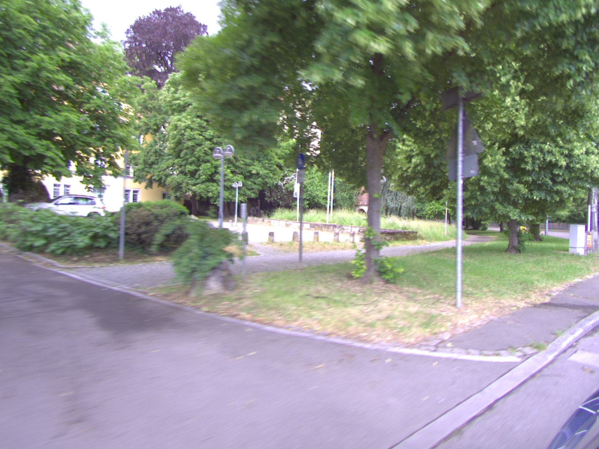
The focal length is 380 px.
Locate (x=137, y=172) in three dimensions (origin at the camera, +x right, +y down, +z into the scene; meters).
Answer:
(-17.31, -5.32, 39.64)

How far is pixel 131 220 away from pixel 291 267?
4.73 meters

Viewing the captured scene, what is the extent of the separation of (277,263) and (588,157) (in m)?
9.74

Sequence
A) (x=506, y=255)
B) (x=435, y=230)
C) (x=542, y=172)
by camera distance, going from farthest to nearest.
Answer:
(x=435, y=230) → (x=506, y=255) → (x=542, y=172)

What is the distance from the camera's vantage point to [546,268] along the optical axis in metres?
10.3

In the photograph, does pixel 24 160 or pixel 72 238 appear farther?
pixel 24 160

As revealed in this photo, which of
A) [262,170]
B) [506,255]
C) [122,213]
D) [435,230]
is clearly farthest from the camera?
[262,170]

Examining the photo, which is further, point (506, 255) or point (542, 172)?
point (506, 255)

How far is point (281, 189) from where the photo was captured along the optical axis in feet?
149

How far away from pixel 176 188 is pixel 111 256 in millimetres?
29575

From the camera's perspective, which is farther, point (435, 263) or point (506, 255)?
point (506, 255)

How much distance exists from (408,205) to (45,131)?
105 ft

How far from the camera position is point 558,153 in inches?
461

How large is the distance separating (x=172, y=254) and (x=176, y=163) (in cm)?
3433

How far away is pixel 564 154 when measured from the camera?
1172 cm

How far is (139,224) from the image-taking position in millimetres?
10519

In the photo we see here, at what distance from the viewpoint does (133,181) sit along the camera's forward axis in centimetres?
4514

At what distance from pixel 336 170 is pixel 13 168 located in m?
21.7

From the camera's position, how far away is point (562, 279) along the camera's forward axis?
8.90 metres

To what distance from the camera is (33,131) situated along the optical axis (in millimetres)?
18742

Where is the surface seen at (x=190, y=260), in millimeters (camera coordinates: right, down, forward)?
(-1738, 560, 5970)

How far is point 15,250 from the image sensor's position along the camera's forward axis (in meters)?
10.4

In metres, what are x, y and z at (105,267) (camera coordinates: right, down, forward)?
(-4.66, 0.99, 8.88)
